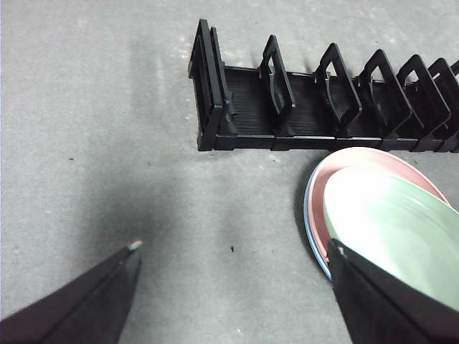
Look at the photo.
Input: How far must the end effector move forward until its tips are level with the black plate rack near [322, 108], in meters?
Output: 0.339 m
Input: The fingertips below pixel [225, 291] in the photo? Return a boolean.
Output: False
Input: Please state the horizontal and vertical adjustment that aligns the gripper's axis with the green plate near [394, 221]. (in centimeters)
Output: 19.3 cm to the right and 12.5 cm down
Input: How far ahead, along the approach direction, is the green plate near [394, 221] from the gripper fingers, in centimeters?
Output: 24.7 cm
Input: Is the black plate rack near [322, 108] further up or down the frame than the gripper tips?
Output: Up
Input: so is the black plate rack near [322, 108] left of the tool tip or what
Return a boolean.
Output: False
